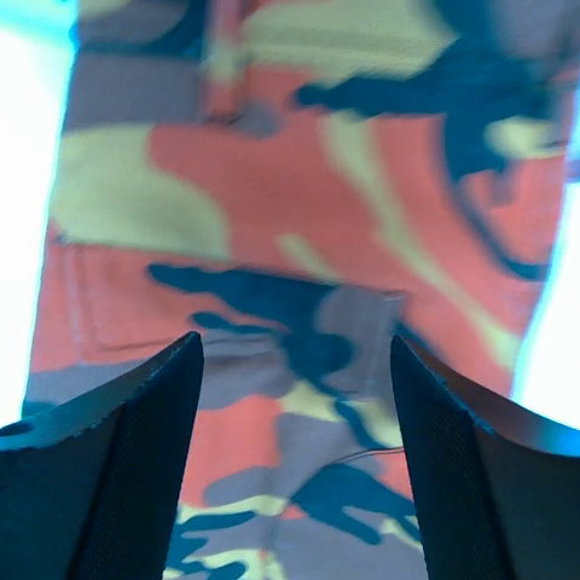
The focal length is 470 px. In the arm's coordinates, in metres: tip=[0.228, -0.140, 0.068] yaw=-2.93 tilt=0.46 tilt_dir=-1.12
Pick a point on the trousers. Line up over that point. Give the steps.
Trousers: at (313, 242)
Going straight down, the gripper lands at: (299, 311)
Gap right in the picture ≈ 0.005 m
Gap up in the picture ≈ 0.029 m
Picture right, in the arm's axes = (cos(yaw), sin(yaw)) = (cos(-2.93), sin(-2.93)) = (-0.978, -0.210)
Picture up, in the arm's axes = (-sin(yaw), cos(yaw)) = (0.210, -0.978)
Move = gap right × picture right + gap up × picture up = 0.005 × (-0.978, -0.210) + 0.029 × (0.210, -0.978) = (0.001, -0.029) m
New position = tip + move = (0.228, -0.140) + (0.001, -0.029) = (0.229, -0.169) m
Length of the move = √(0.001² + (-0.029)²) = 0.029 m
Lined up before the move (within 0.02 m)? 0.029 ≥ 0.02, so no
